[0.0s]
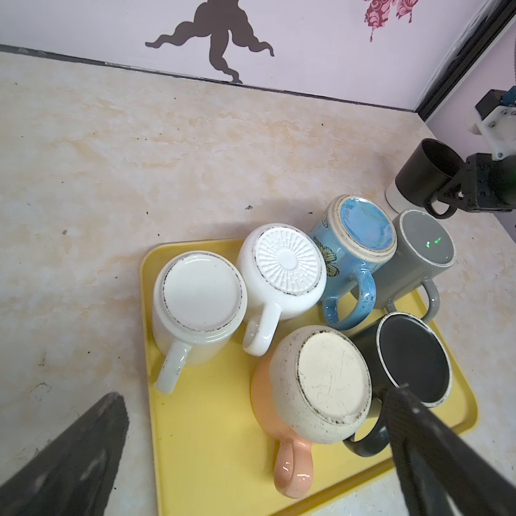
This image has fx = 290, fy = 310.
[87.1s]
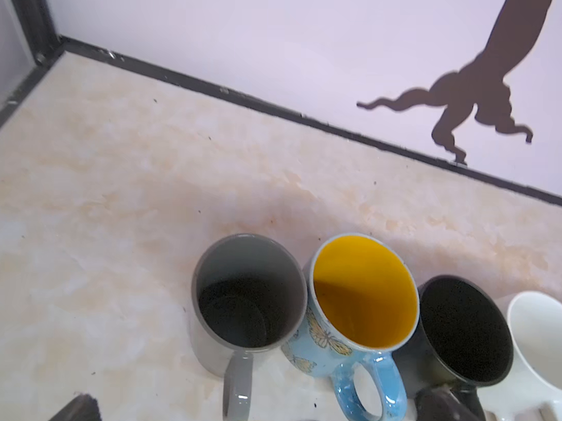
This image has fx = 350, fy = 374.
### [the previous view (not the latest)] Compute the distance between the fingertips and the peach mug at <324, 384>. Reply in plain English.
It measures 15.9cm.

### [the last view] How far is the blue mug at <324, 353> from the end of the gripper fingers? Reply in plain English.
The gap is 17.9cm.

